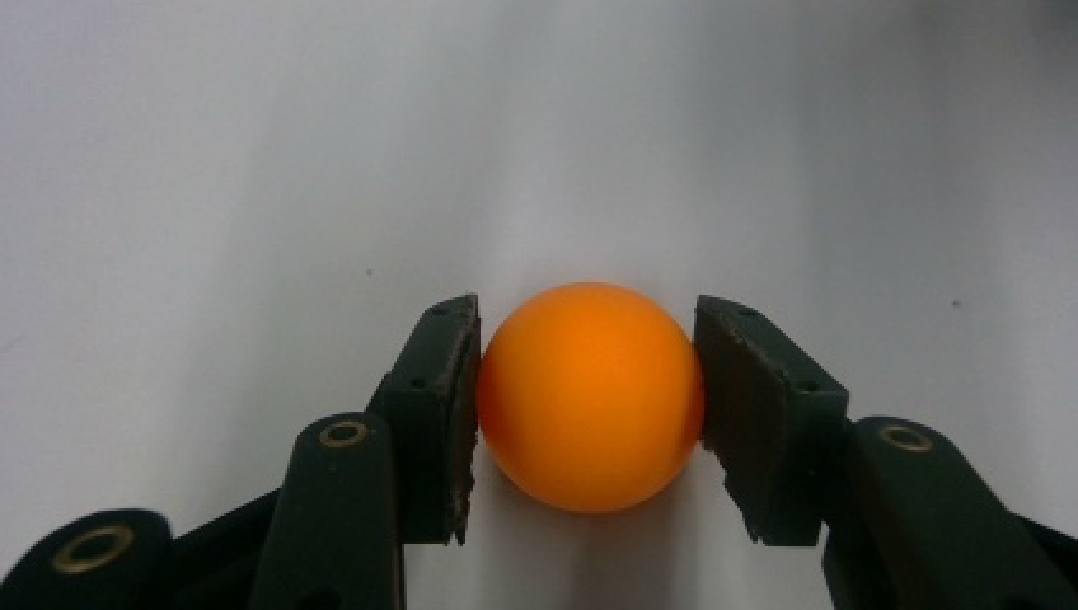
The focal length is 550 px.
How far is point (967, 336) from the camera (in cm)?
12.2
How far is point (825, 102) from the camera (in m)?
0.145
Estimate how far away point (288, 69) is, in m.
0.158
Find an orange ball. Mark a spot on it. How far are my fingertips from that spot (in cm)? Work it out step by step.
Where the fingertips would meet: pixel (586, 341), depth ≈ 11.4 cm
Orange ball: pixel (588, 400), depth ≈ 7.2 cm
Ahead = object depth − fingertip depth = 7.2 − 11.4 = -4.2 cm
Right of the fingertips ≈ -0.3 cm
Down from the fingertips ≈ 0.5 cm
Straight-line distance = √(ahead² + right² + down²) = √((-4.2)² + (-0.3)² + 0.5²) = 4.2 cm
